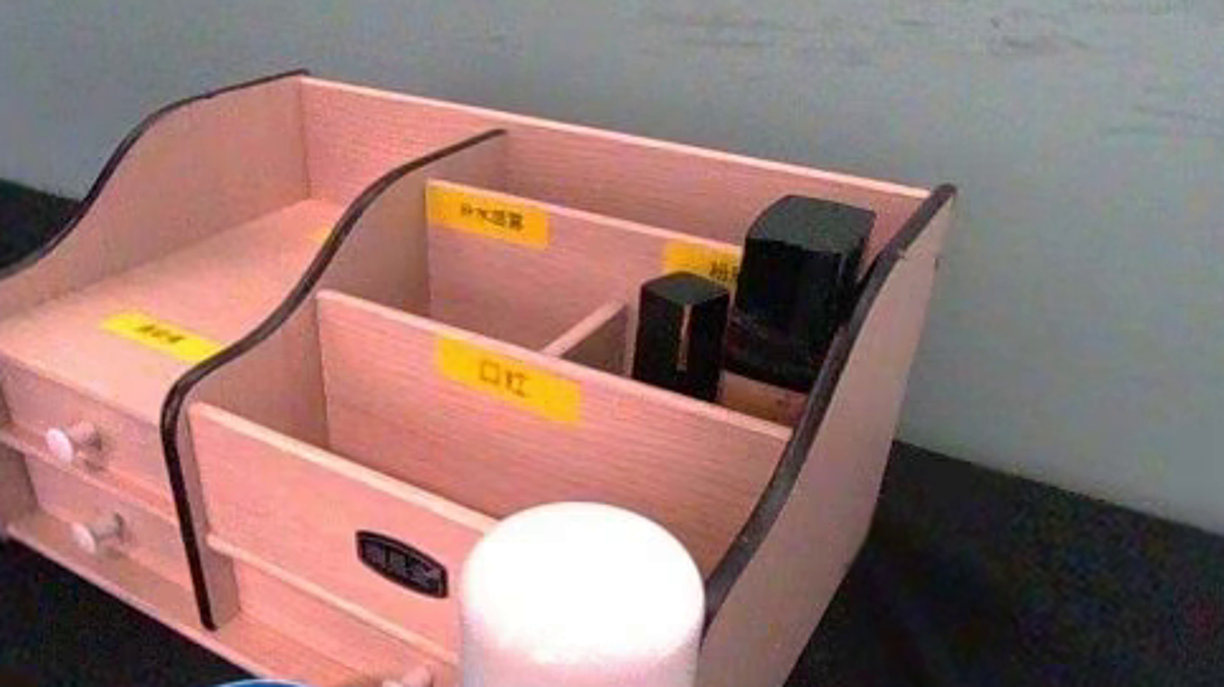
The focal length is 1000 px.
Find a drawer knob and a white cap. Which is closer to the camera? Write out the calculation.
Drawer knob: pixel (95, 536), depth ≈ 34.2 cm
White cap: pixel (584, 599), depth ≈ 12.4 cm
Depths: 12.4 < 34.2
Answer: white cap
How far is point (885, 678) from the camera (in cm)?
32.3
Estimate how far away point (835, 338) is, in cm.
25.1
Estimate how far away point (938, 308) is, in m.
0.42
